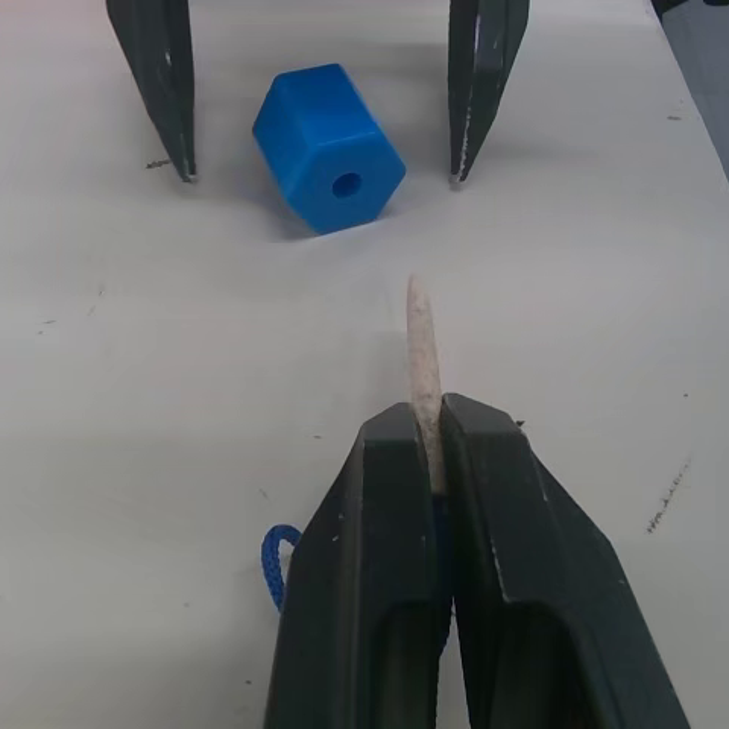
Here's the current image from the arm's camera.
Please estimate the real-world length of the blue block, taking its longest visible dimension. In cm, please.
close to 4.1 centimeters
